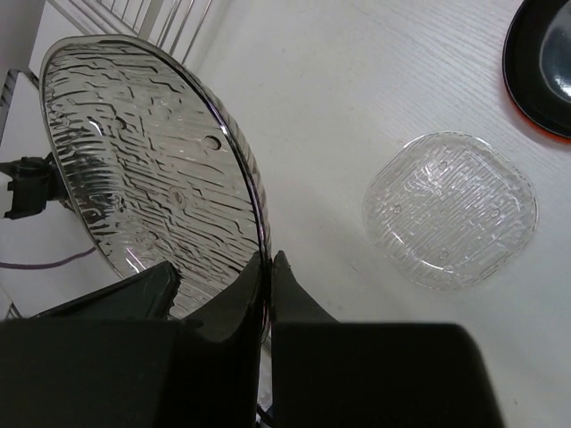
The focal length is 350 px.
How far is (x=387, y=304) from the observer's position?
0.386 meters

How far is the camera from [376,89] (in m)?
0.370

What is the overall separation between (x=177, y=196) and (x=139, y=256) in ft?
0.185

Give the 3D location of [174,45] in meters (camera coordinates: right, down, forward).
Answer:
(-0.162, -0.253, 0.503)

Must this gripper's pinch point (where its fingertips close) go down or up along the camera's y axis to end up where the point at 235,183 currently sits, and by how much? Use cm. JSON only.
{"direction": "up", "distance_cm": 3.3}

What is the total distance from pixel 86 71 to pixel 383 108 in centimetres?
28.6

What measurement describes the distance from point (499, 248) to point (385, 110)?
0.581 ft

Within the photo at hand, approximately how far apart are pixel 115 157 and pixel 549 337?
38.4cm

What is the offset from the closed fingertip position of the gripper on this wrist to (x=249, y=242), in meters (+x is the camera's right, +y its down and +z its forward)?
(-0.011, -0.005, 0.020)

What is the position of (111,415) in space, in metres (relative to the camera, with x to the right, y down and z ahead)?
(-0.014, 0.016, 0.028)

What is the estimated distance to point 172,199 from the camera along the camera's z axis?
0.186m

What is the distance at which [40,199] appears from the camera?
1.796 feet

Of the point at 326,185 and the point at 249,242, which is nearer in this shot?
the point at 249,242

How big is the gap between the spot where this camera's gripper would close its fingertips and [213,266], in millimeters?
51

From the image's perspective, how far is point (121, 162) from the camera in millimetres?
191

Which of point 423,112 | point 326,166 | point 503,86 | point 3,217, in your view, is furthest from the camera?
point 3,217

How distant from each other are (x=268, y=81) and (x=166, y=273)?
312mm

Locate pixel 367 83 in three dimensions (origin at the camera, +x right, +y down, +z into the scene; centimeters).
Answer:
(8.8, -14.7, 37.5)

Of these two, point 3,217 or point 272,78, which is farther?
point 3,217

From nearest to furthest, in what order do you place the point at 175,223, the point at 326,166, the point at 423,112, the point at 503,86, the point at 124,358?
the point at 124,358 → the point at 175,223 → the point at 503,86 → the point at 423,112 → the point at 326,166

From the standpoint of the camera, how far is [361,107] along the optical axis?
0.380 meters

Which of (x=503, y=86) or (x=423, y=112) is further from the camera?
(x=423, y=112)

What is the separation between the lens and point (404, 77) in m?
0.356

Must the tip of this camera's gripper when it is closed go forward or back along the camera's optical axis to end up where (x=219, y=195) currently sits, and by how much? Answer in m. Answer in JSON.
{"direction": "forward", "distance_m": 0.021}

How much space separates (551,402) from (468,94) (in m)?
0.297

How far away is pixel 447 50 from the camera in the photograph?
334 mm

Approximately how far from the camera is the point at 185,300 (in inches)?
8.15
